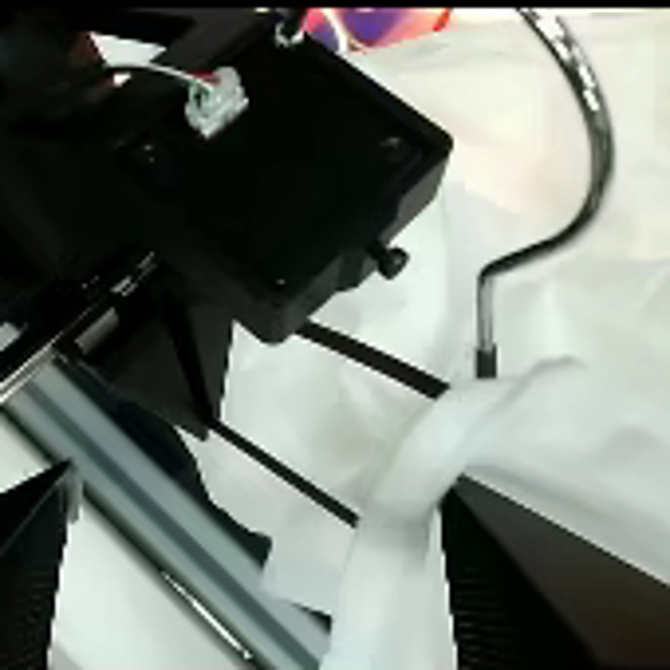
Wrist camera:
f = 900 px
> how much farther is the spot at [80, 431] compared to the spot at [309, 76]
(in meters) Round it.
0.29 m
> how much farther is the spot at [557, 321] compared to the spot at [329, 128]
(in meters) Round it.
0.22 m
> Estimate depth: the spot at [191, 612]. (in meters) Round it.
0.46 m
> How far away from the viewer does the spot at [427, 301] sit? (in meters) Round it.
0.44 m
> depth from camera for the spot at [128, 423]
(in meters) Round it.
0.48 m
